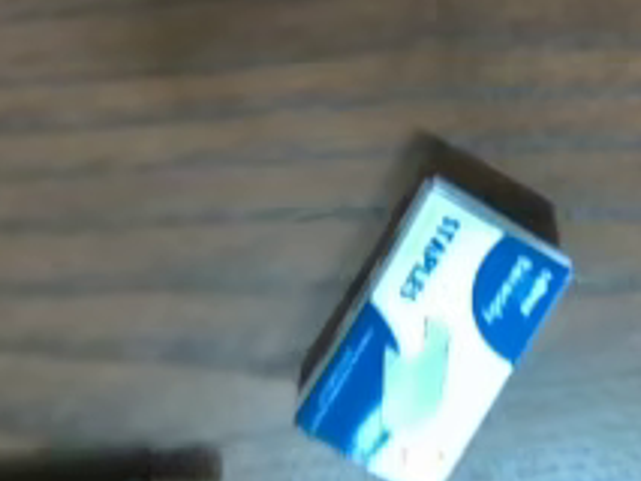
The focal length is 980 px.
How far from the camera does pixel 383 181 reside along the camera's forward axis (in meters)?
0.190

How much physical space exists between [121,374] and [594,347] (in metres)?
0.095

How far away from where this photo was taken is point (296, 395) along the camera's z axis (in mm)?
199

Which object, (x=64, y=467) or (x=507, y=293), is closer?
(x=507, y=293)

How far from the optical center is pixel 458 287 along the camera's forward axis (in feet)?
0.577

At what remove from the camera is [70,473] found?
20.6cm

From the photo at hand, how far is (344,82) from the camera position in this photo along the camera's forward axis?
0.614ft

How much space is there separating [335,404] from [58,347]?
0.191ft

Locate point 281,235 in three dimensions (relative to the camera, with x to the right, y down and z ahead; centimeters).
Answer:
(-0.7, -0.1, 19.4)

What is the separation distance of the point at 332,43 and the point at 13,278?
0.255ft

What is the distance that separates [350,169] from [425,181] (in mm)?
15

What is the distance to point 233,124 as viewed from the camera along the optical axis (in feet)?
0.626

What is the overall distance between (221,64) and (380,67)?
0.099ft

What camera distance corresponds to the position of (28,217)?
0.649 feet

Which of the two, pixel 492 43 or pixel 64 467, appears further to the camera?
pixel 64 467

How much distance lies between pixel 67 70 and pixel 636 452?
0.135 metres

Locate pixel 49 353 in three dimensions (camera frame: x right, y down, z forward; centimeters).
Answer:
(-5.3, 2.2, 20.2)

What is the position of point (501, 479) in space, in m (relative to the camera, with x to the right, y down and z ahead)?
(0.037, 0.049, 0.199)

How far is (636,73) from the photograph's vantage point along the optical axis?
0.595 ft

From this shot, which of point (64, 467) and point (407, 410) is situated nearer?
point (407, 410)

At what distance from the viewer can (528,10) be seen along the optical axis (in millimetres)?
181
